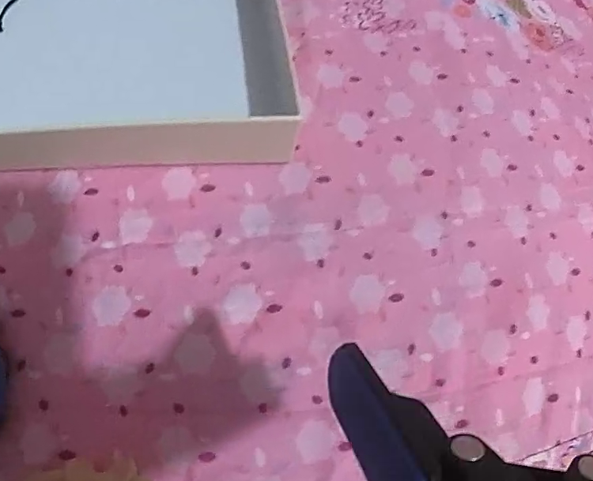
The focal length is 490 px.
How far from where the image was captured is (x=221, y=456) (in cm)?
16.8

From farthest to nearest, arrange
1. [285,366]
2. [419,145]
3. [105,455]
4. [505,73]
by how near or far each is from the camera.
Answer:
[505,73], [419,145], [285,366], [105,455]

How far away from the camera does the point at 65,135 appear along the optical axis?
180 millimetres

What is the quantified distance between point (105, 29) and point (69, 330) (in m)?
0.17

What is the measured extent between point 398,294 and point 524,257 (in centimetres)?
7.3

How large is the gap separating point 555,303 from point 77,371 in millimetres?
218

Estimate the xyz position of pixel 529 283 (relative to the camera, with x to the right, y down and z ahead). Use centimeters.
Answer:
(11.4, 2.1, 21.7)

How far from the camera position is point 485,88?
0.26m

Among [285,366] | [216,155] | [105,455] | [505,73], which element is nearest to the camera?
[105,455]

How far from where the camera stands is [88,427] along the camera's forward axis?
162mm

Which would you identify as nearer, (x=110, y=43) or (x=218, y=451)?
(x=218, y=451)

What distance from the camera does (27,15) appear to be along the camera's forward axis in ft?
0.79

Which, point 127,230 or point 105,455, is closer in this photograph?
point 105,455

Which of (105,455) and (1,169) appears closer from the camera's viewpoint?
(105,455)

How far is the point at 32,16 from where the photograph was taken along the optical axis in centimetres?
24.2

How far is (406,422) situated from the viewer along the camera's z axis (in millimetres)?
89

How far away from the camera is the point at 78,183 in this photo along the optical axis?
0.20 m

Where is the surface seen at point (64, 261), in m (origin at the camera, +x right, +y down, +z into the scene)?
(-0.096, 0.009, 0.187)

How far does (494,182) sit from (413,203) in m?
0.05

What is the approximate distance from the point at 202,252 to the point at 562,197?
0.19 metres

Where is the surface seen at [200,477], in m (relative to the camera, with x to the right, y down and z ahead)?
(-0.031, 0.088, 0.163)

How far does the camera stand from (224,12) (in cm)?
26.2

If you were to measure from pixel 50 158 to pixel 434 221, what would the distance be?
17.7cm
